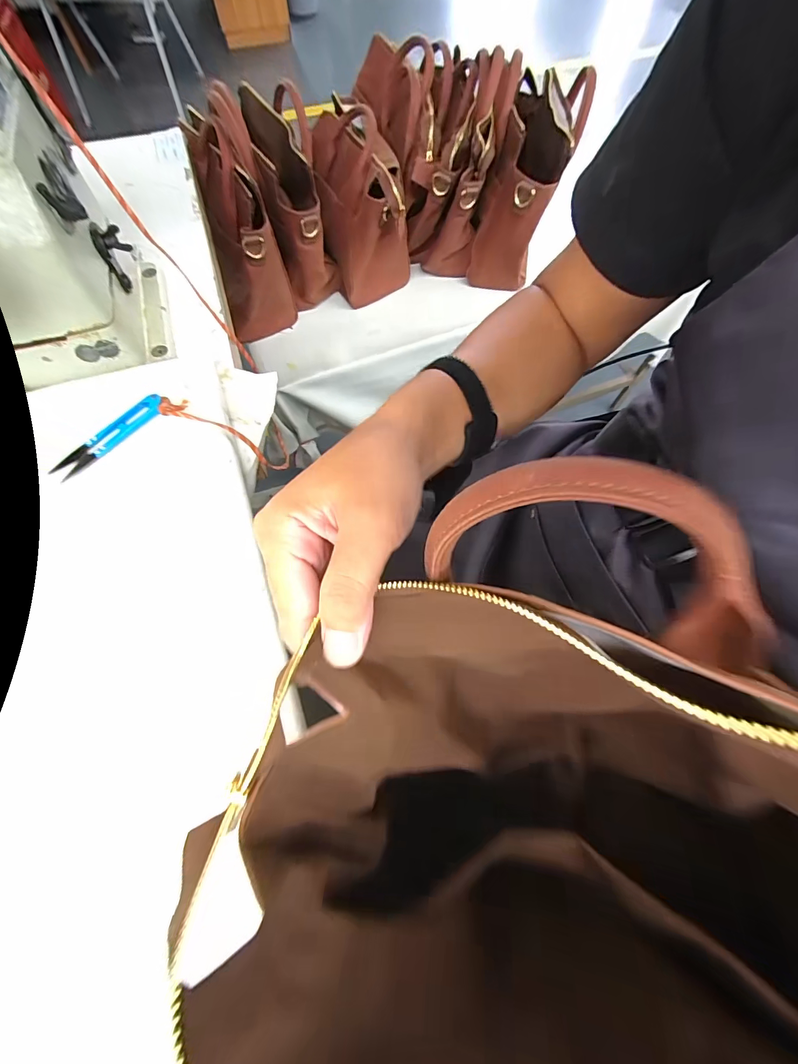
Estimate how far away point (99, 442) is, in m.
0.32
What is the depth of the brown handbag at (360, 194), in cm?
65.4
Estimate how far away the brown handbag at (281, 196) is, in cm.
63.6
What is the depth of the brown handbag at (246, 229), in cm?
60.1
